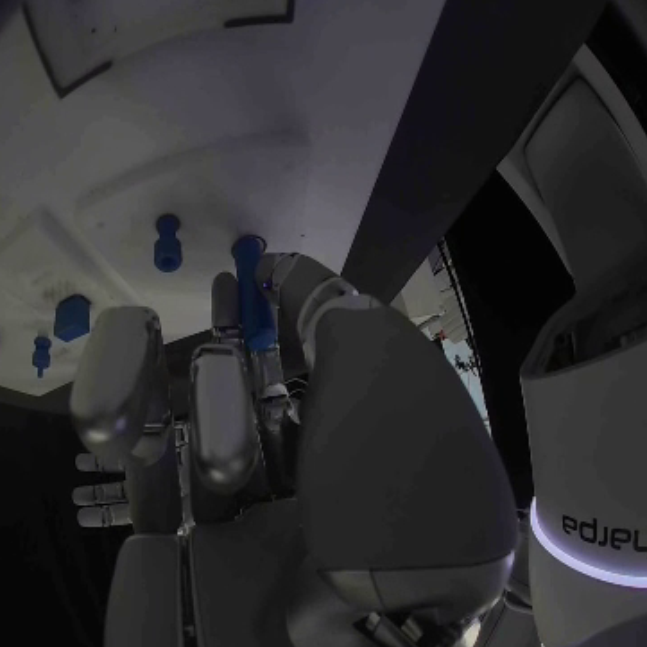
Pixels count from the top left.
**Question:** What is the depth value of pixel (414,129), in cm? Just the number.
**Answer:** 11.8

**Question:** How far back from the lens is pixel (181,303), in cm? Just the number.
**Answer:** 16.7

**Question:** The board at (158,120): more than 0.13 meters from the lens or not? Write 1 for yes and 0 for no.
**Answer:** 0

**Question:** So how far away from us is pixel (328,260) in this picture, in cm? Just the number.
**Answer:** 20.7

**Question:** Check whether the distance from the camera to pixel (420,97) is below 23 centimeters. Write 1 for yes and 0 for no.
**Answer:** 1

